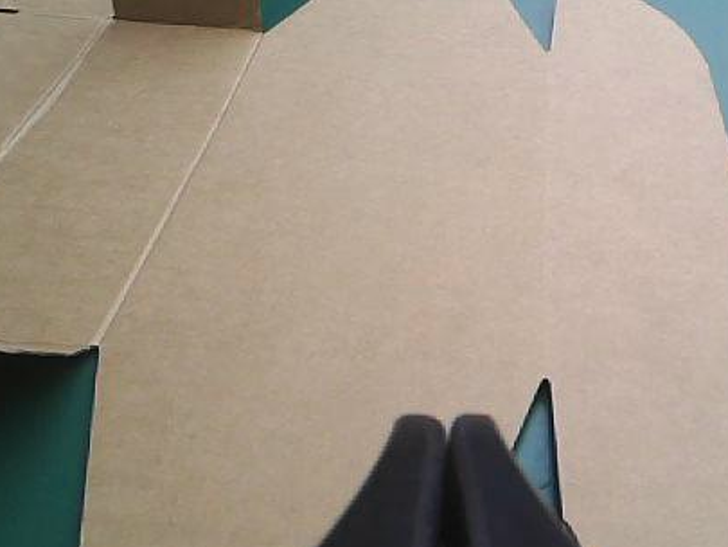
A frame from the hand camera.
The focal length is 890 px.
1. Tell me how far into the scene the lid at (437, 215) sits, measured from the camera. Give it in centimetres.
42.3 cm
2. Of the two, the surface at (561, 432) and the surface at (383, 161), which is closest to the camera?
the surface at (561, 432)
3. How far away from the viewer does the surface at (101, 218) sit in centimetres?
41.8 cm
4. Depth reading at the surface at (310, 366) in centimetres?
35.3 cm
